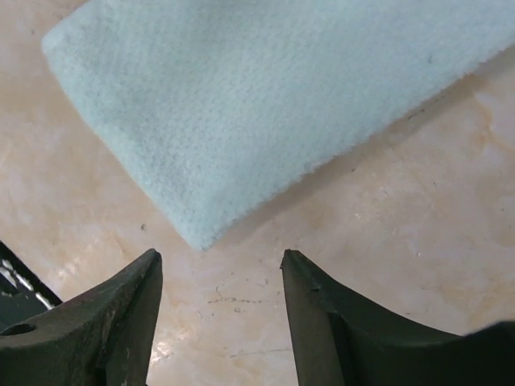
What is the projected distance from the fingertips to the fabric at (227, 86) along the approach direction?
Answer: about 7.5 cm
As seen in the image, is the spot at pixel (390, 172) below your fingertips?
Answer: no
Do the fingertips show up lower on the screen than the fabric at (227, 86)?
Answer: yes
